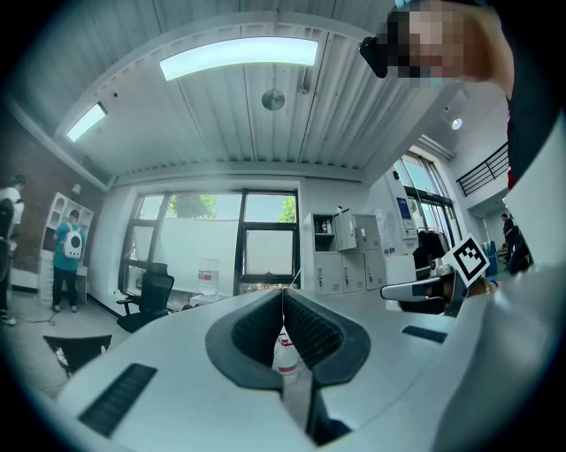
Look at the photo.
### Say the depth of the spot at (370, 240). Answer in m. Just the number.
1.58

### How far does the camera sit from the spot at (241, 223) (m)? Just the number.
2.30

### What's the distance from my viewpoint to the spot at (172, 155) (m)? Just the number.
1.92

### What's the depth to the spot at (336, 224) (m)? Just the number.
1.59

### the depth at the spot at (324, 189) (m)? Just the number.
2.37

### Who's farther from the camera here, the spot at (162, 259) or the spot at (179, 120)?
spot at (162, 259)

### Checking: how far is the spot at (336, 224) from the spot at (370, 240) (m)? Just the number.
0.52

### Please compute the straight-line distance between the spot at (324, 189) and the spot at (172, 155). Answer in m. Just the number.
2.91

